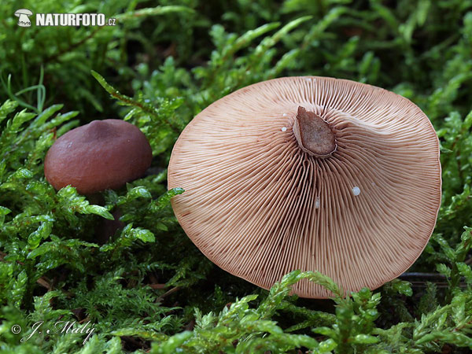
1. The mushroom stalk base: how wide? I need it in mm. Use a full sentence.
A gripper closing on the mushroom stalk base needs an opening of about 9 millimeters.
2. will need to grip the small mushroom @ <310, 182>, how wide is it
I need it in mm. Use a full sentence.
In reality, the small mushroom @ <310, 182> is 69 millimeters wide.
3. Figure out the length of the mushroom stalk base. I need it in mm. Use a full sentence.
Measured along its longest side, the mushroom stalk base is about 14 millimeters.
